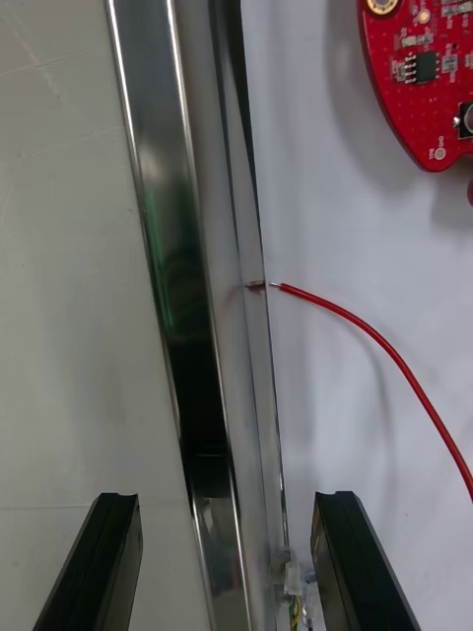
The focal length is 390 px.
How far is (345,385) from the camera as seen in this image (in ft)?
0.369

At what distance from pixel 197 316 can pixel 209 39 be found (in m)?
0.055

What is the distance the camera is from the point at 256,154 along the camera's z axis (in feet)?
0.310

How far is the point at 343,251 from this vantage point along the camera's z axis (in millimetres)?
101

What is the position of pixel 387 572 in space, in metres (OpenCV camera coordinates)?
(0.032, 0.051, 0.076)

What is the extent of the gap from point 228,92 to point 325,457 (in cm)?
10.4

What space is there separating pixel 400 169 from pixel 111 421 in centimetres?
11.0

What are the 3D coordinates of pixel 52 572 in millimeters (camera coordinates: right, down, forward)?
(-68, 100, 149)

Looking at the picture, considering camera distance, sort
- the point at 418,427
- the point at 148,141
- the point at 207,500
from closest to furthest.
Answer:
the point at 148,141
the point at 207,500
the point at 418,427

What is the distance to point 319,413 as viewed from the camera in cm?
11.6

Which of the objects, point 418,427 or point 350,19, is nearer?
point 350,19

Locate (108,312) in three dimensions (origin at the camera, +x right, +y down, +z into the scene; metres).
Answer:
(-0.035, -0.001, 0.114)

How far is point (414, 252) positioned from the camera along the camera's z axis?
10.0cm

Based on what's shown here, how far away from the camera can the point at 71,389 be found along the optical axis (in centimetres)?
12.3

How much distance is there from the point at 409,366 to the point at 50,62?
123 mm

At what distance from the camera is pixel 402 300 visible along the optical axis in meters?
0.104

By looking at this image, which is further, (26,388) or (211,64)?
(26,388)

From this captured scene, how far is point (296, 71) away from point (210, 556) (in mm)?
120

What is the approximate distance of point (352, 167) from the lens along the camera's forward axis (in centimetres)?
9.4

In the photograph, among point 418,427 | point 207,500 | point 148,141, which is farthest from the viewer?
point 418,427

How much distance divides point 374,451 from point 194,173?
9.7 cm

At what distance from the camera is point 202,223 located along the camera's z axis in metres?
0.074
